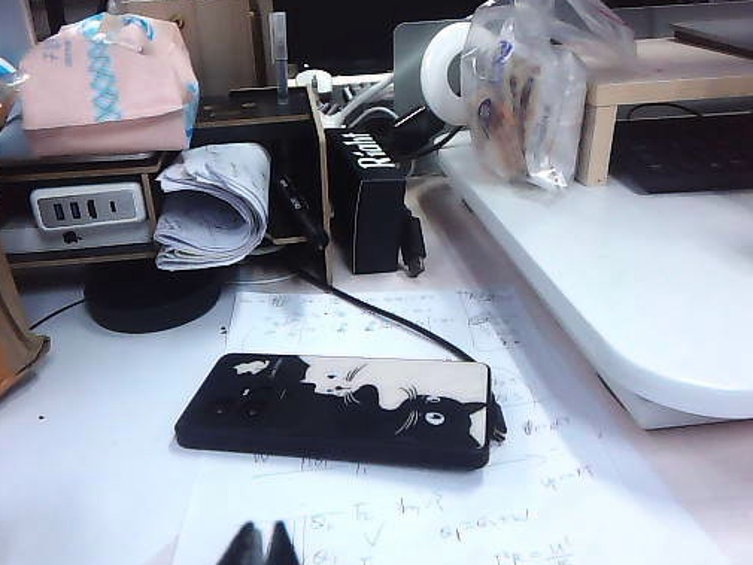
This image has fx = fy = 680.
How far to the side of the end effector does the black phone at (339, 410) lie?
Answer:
0.3 in right
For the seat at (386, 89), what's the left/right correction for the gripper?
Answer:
can't see any seat
